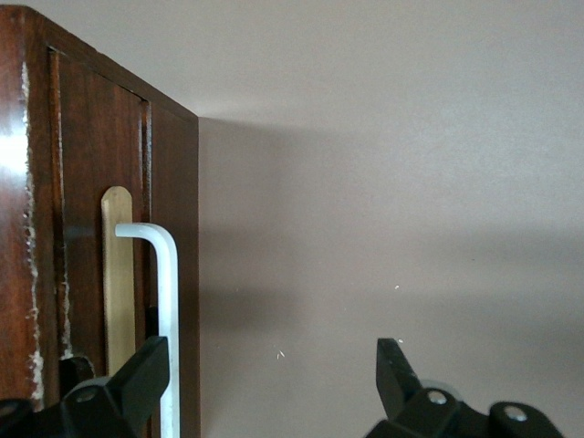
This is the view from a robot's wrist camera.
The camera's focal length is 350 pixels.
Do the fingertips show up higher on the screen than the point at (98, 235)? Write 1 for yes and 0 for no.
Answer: 0.
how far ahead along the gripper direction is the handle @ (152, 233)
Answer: 0.035 m.
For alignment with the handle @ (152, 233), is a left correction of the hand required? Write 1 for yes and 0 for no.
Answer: 1
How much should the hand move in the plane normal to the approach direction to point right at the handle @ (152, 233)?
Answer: Left: 0.068 m, up: 0.054 m.
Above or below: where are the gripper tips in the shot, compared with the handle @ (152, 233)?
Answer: Below.
